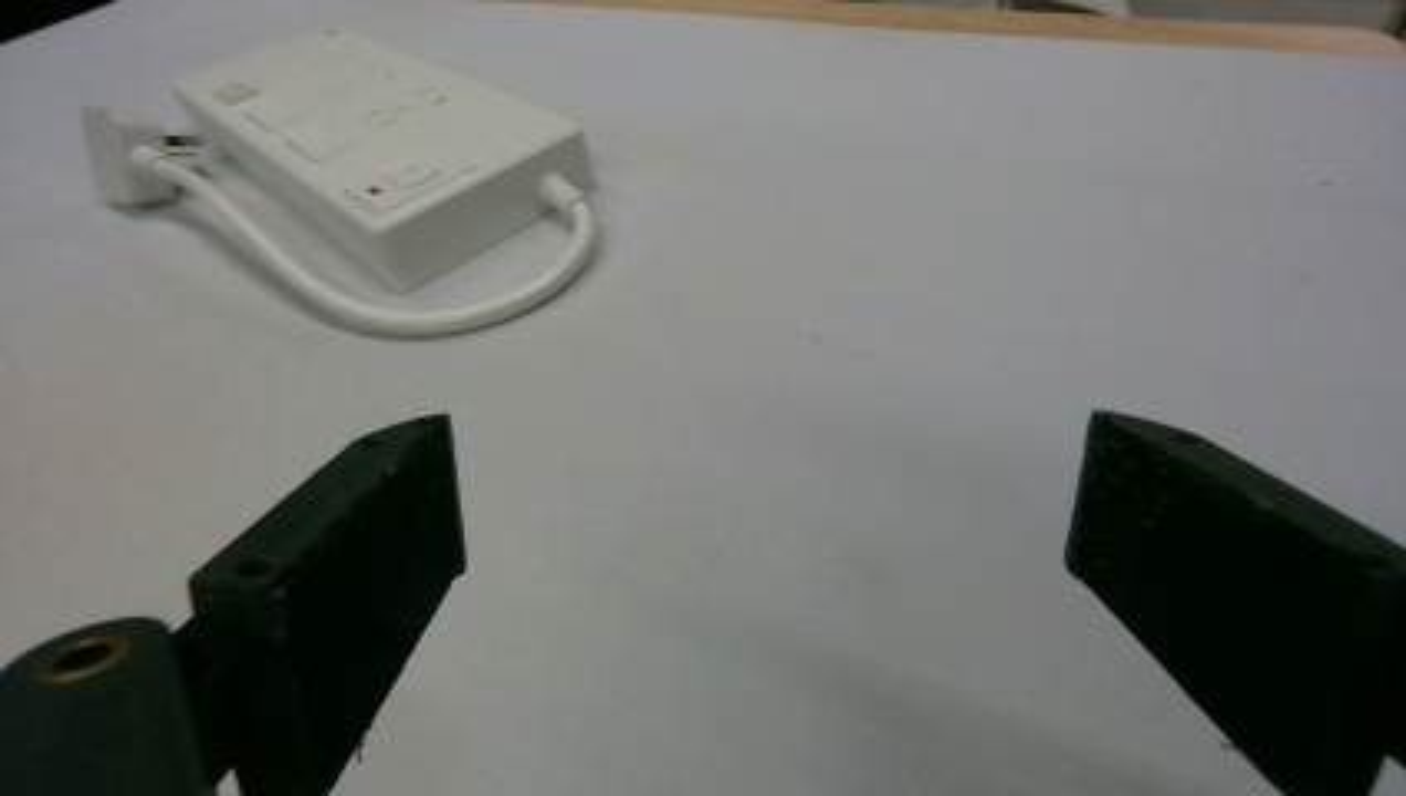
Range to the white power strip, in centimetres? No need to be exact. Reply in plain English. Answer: Seen from the camera, the white power strip lies at a depth of 25 cm.
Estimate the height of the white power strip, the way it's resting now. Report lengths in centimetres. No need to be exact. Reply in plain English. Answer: As it sits, the white power strip is 3 cm tall.
